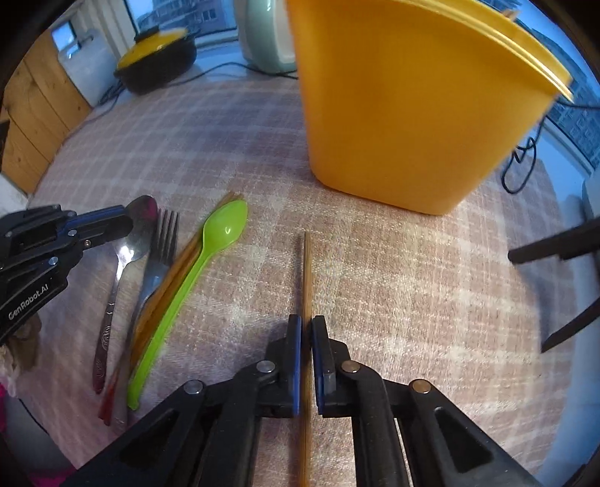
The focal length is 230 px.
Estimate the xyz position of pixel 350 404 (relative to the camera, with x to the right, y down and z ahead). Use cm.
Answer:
(1.7, 5.4, 6.3)

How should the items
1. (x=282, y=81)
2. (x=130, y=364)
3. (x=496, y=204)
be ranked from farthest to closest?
(x=282, y=81) > (x=496, y=204) > (x=130, y=364)

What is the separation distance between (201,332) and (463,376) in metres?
0.172

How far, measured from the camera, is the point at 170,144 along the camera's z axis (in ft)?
0.653

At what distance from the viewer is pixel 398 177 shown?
0.124 m

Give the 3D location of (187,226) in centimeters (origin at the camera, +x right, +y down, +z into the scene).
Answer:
(-8.3, -1.3, 15.7)

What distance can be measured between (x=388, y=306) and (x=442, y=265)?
2.01 inches

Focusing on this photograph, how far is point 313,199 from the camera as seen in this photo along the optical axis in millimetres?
160

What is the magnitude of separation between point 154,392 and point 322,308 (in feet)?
0.425

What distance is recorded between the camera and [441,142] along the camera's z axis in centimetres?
8.7

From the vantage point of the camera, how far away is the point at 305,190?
16.3cm

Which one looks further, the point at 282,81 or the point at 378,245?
the point at 282,81

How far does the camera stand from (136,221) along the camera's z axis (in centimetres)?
14.4

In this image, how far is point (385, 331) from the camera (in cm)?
12.2

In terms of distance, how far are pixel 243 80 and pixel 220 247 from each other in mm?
240

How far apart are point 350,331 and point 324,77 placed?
0.428 ft

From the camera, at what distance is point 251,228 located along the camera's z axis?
0.153m

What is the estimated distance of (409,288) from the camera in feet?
0.432

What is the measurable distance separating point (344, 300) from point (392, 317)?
32 millimetres

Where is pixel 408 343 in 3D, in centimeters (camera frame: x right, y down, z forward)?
(6.5, 5.9, 11.8)

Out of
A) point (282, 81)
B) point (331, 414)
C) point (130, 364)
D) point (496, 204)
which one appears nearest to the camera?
point (331, 414)

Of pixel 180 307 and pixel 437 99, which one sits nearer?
pixel 437 99
